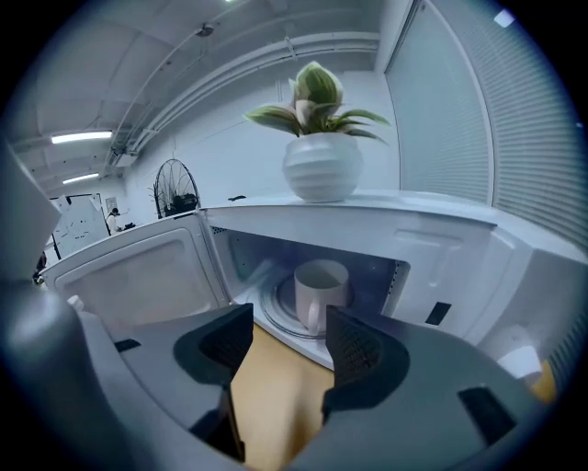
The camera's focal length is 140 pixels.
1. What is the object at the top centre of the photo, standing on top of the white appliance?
a potted plant
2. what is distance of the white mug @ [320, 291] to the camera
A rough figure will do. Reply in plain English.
It's roughly 17 cm from the lens.
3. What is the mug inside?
an open microwave
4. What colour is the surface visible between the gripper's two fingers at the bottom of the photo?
It is a yellowish tan colour.
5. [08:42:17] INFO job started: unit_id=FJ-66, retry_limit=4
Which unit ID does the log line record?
The log line records the unit ID FJ-66.
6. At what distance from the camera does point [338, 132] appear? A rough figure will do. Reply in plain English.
7 cm from the camera.
